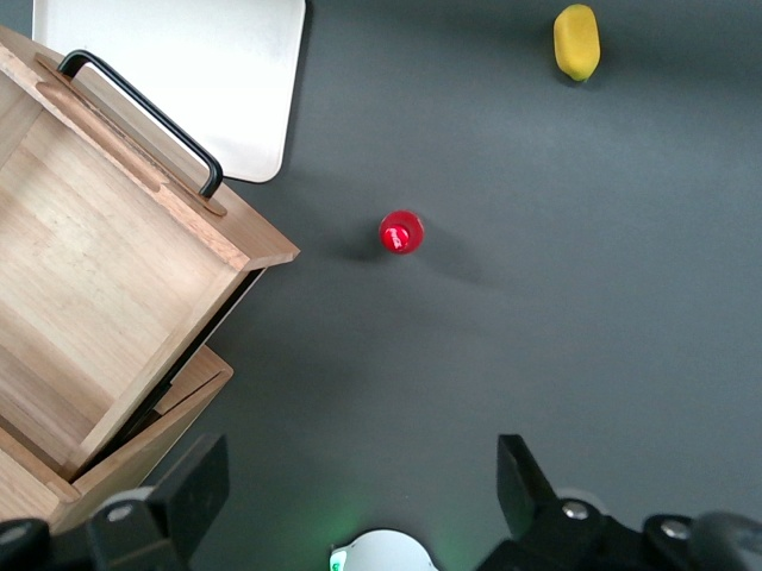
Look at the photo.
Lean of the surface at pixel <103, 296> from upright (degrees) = 90 degrees
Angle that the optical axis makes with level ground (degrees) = 78 degrees
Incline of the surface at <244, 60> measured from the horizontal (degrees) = 0 degrees
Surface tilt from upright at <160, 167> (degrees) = 1 degree
